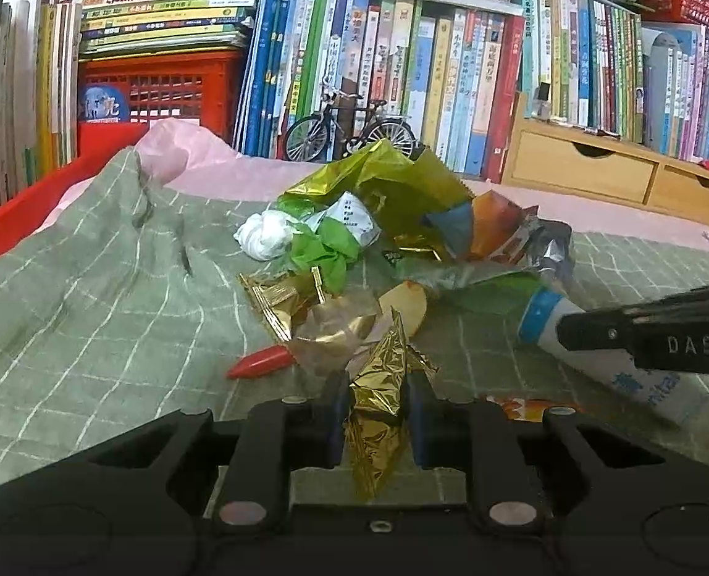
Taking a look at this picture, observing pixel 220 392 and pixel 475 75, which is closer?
pixel 220 392

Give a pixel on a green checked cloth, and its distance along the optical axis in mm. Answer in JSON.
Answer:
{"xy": [44, 312], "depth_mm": 217}

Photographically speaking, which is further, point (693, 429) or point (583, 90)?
point (583, 90)

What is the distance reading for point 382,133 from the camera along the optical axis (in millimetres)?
567

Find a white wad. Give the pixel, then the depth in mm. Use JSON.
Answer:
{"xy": [267, 234], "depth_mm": 309}

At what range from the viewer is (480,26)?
1.704ft

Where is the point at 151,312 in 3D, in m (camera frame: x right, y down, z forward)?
(-0.120, 0.015, 0.255)

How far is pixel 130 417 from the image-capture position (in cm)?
18.9

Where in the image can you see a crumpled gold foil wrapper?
[384,410]

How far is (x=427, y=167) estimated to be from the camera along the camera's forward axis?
25.4 centimetres

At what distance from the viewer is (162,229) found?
29.1 centimetres

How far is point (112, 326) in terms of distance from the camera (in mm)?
239

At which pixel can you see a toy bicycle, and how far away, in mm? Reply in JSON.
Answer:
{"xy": [350, 129], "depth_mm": 573}

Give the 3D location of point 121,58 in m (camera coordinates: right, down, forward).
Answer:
(-0.293, -0.279, 0.466)

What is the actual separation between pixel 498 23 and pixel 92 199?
0.522 meters

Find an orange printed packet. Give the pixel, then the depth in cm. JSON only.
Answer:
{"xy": [498, 225], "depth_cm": 24.9}

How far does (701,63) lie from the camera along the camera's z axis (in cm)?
49.8

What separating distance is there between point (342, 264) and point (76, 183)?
10.35 inches

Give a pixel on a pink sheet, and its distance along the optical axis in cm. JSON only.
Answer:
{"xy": [600, 207], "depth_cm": 55.1}

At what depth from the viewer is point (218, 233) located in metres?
0.339

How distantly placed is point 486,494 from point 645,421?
0.215 meters

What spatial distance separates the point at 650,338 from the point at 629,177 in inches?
22.46
